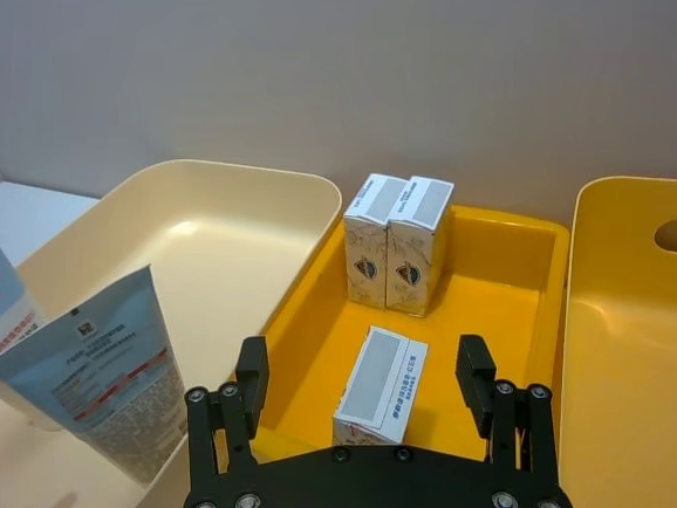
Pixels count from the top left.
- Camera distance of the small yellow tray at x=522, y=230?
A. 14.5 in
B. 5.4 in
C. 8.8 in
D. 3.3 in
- A
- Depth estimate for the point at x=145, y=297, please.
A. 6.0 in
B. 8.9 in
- B
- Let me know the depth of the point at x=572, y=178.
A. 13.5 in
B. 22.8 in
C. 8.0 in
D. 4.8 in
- A
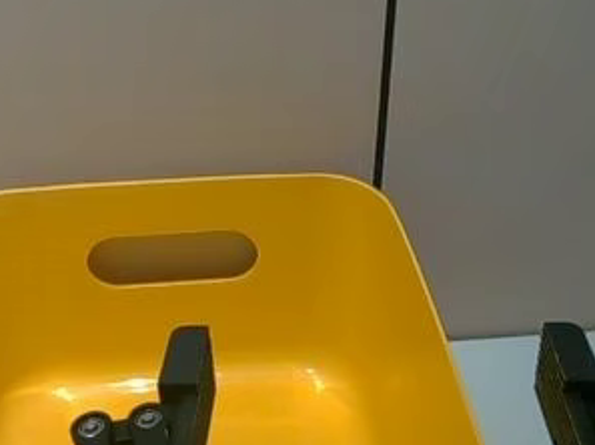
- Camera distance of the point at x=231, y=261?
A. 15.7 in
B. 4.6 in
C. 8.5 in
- A
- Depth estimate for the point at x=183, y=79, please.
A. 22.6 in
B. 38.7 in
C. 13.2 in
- C
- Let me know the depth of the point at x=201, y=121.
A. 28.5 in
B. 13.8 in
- B
